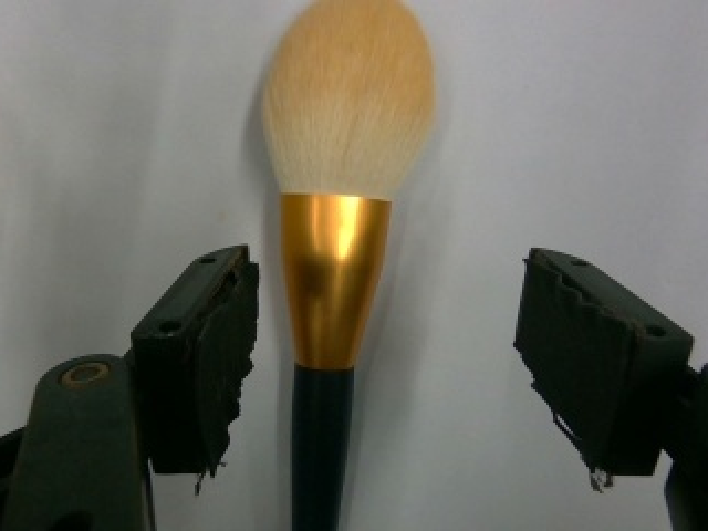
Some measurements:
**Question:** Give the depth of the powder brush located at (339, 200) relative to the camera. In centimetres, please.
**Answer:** ~11.8 centimetres

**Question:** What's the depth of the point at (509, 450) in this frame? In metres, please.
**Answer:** ~0.149 metres

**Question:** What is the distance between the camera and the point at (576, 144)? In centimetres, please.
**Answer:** ~14.5 centimetres

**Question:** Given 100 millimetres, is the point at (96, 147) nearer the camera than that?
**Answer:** no

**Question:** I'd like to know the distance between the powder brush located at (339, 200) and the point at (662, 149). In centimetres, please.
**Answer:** ~10.4 centimetres

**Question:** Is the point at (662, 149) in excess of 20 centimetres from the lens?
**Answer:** no

